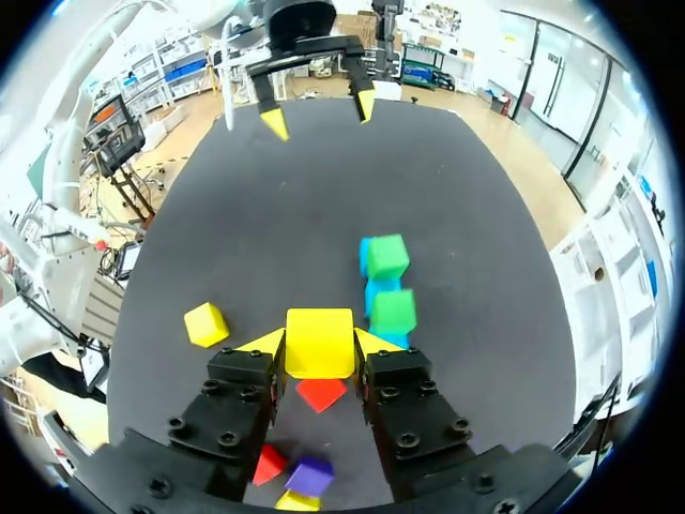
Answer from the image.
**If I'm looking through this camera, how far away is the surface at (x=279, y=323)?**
~21.4 cm

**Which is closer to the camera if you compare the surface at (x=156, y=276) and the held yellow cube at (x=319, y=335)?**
the held yellow cube at (x=319, y=335)

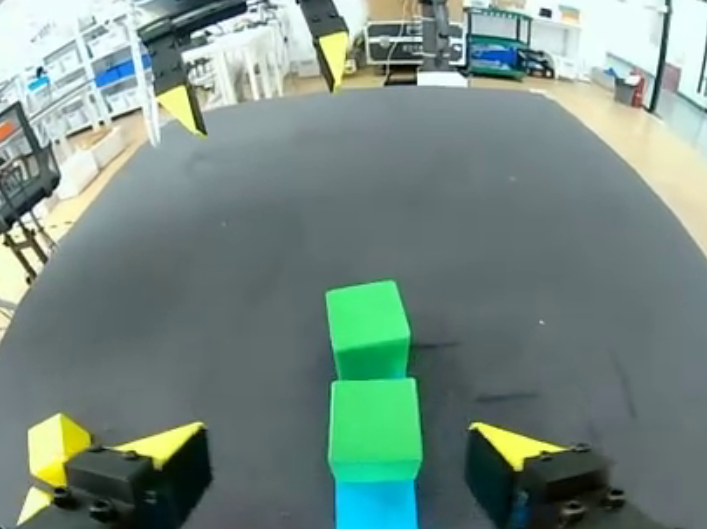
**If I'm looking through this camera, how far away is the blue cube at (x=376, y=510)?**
~11.1 cm

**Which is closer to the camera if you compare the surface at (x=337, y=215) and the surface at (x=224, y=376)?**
the surface at (x=224, y=376)

